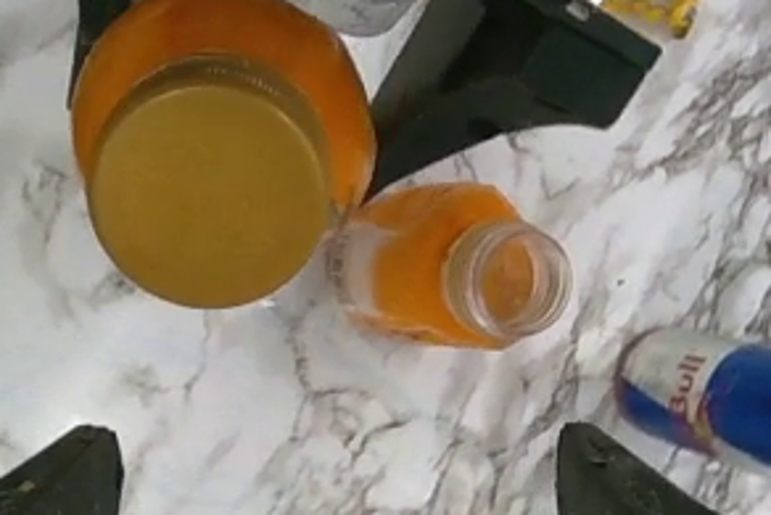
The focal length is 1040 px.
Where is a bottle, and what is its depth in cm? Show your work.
Pixel: (431, 262)
Endpoints: (450, 186), (450, 344)
Size in pixels = 344 − 186 = 158 px
Actual size ≈ 5.6 cm
Distance from the camera = focal length × actual size / size in pixels = 1040 × 5.6 / 158 = 36.9 cm
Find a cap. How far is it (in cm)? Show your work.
Pixel: (207, 170)
Endpoints: (195, 58), (220, 308)
Size in pixels = √((220 − 195)² + (308 − 58)²) = 251 px
Actual size ≈ 4.0 cm
Distance from the camera = focal length × actual size / size in pixels = 1040 × 4.0 / 251 = 16.6 cm
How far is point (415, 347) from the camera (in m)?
0.449
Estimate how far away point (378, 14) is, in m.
0.125
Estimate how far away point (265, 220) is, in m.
0.169
